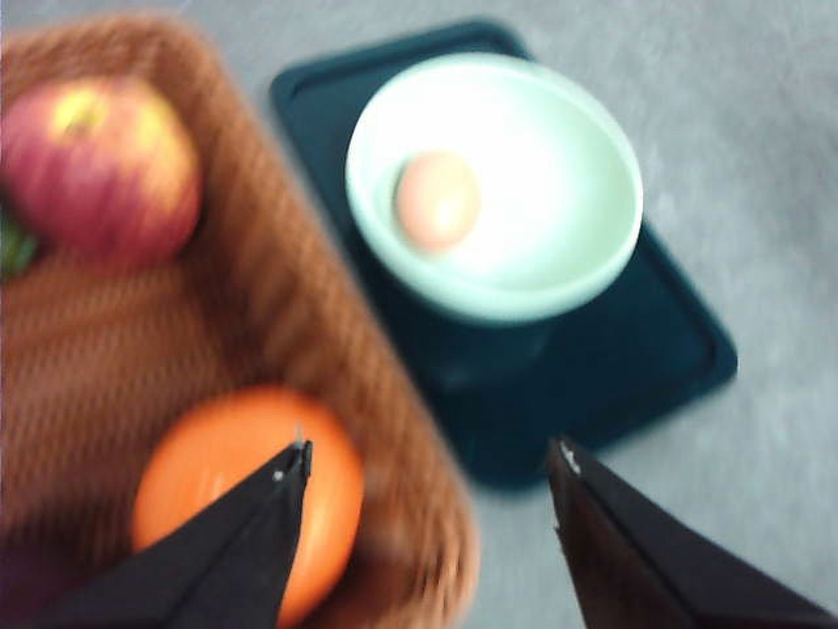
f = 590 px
**Q: distance between the red apple seen at (98,163) and the tan egg seen at (439,199)? (in centimeters) Format: JSON**
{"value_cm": 14.6}

**Planning a pinch grasp: is the tan egg narrower than the 2 centimeters finger gap? Format: JSON**
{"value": false}

**checking depth order, the black tray or the wicker basket nearer the camera? Format: JSON**
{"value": "wicker basket"}

**Report the depth value at the red apple. (in centimeters) Format: JSON**
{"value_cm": 21.9}

